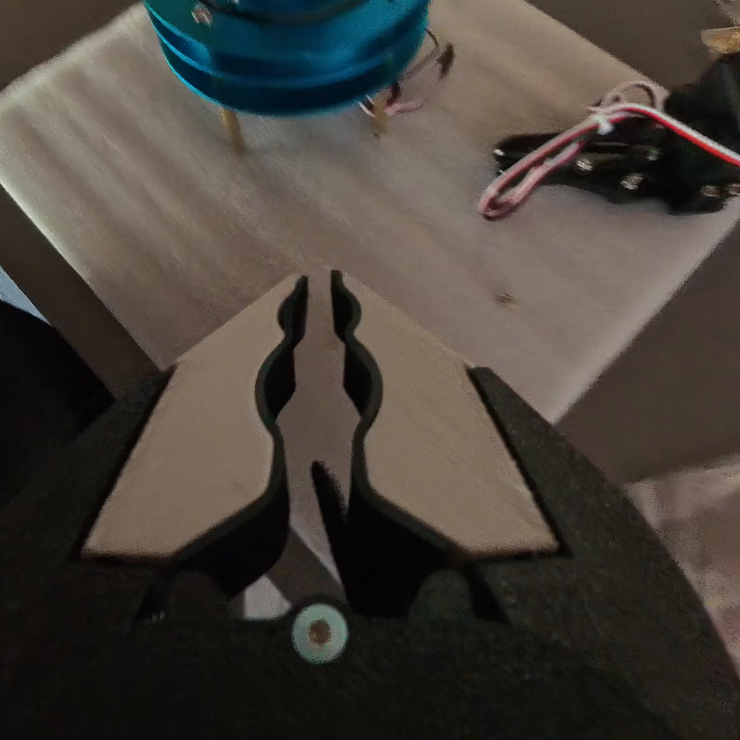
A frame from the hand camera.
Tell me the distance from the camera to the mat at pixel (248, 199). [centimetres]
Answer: Around 22.1 cm.
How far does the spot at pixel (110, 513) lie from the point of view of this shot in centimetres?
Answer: Somewhere near 6.7 cm.
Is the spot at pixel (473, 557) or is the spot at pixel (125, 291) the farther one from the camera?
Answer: My answer is the spot at pixel (125, 291).
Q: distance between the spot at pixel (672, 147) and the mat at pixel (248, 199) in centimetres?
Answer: Roughly 19.5 cm in a straight line.
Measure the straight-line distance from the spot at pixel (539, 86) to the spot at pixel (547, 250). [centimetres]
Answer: Looks like 9.7 cm.
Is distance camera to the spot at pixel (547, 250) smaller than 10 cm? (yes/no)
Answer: No
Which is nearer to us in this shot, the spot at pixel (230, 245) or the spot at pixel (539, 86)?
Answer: The spot at pixel (230, 245) is closest.
